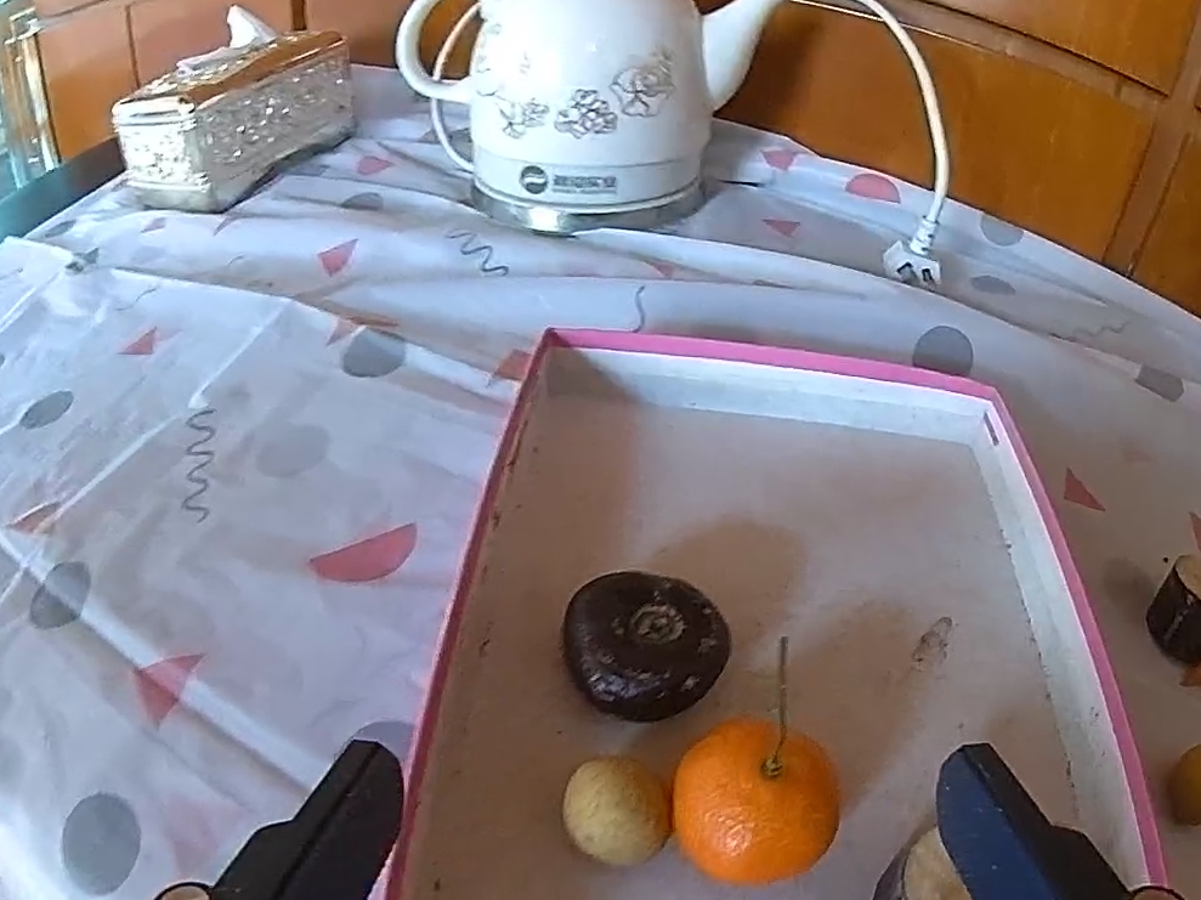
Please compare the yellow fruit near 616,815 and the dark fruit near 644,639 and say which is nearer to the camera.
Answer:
the yellow fruit
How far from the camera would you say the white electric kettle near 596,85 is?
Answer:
approx. 0.347 m
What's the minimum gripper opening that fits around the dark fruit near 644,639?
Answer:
approx. 0.045 m
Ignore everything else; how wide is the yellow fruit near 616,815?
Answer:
approx. 0.025 m
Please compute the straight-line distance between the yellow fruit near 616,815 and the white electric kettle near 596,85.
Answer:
approx. 0.360 m
